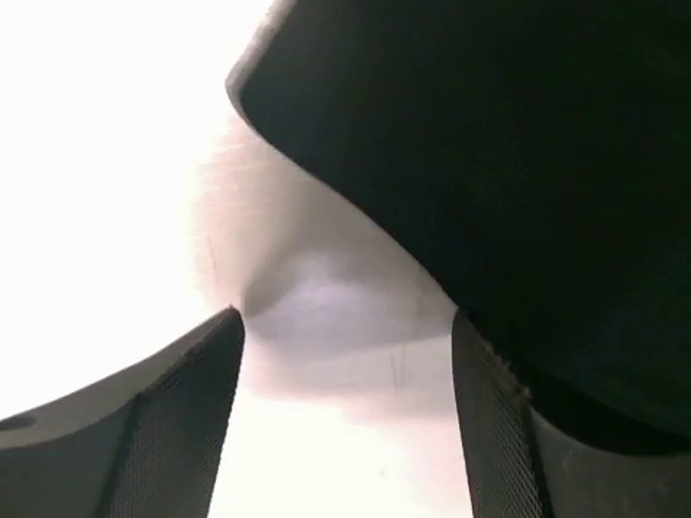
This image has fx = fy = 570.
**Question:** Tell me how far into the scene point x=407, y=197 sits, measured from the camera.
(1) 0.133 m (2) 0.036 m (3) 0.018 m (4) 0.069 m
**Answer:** (1) 0.133 m

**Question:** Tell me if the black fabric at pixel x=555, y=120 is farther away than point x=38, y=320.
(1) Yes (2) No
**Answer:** (2) No

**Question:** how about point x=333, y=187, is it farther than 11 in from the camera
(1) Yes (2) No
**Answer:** (2) No

